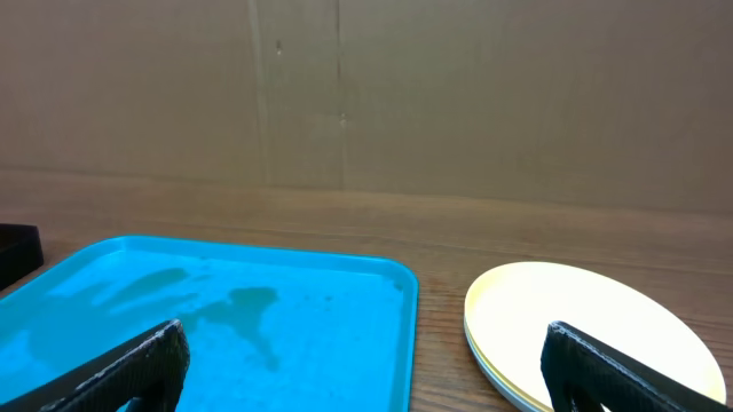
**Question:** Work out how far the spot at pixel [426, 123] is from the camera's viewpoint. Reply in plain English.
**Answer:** Relative to the camera, the spot at pixel [426, 123] sits at a depth of 59.2 centimeters.

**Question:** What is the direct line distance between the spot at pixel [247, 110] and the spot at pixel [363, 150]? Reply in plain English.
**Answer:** The direct distance between the spot at pixel [247, 110] and the spot at pixel [363, 150] works out to 21.4 centimeters.

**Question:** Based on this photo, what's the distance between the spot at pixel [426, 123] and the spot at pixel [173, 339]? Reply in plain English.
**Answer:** A straight line from the spot at pixel [426, 123] to the spot at pixel [173, 339] would be 54.9 centimeters long.

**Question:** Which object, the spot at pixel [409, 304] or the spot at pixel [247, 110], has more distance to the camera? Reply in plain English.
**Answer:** Given the spot at pixel [409, 304] and the spot at pixel [247, 110], the farther one from the lens is the spot at pixel [247, 110].

